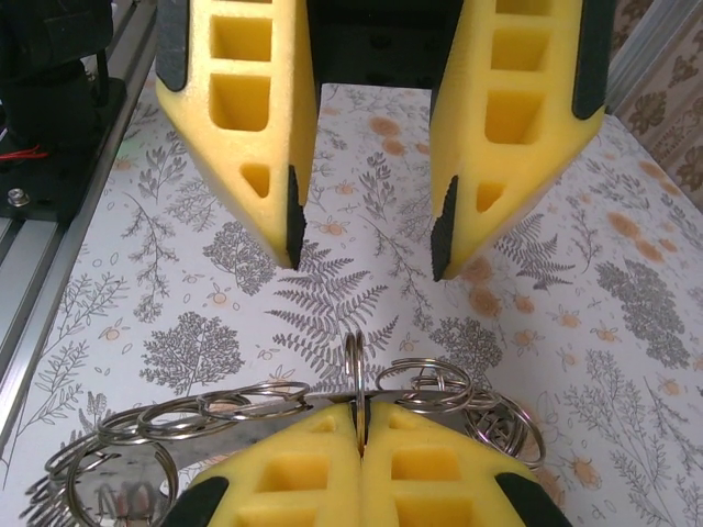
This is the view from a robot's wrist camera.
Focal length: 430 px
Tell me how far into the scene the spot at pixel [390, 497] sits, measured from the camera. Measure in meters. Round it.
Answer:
0.06
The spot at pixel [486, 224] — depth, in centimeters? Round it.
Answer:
8
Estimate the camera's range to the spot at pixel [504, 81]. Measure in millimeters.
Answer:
77
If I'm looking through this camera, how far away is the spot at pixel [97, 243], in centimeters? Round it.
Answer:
32
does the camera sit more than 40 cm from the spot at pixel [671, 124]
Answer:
yes
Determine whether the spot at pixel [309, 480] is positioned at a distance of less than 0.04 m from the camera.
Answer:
no
